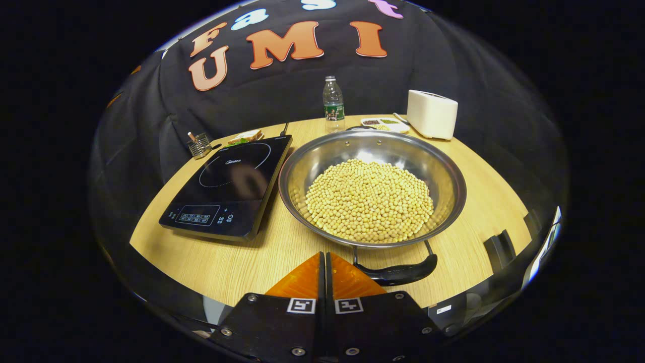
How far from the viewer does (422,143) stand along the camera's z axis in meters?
0.245

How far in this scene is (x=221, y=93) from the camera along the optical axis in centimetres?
55.9

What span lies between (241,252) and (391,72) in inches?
36.86

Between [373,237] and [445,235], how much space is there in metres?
0.116

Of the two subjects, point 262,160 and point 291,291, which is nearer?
point 291,291

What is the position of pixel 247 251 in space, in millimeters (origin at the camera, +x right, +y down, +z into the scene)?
(-108, 108, 194)

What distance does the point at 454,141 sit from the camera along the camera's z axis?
393mm

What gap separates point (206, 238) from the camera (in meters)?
0.212

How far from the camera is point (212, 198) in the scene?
0.728 feet

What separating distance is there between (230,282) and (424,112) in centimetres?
62.4

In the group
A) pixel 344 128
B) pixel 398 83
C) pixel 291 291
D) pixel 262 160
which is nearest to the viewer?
pixel 291 291

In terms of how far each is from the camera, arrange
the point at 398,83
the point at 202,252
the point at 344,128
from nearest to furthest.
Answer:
the point at 202,252
the point at 344,128
the point at 398,83

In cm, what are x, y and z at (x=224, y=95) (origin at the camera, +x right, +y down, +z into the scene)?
(-49.1, -51.0, 56.9)

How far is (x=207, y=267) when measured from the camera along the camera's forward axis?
0.166 m

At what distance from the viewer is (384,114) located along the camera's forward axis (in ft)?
2.339

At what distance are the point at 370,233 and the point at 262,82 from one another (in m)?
0.802

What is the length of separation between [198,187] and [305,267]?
0.943 feet

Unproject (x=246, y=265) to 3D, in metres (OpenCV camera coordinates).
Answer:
(-0.104, 0.123, 0.176)

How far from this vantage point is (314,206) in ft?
0.762

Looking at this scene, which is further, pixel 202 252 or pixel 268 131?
pixel 268 131

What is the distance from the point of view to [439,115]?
34.1 cm

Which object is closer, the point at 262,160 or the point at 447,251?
the point at 447,251

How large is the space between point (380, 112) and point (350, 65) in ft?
1.036
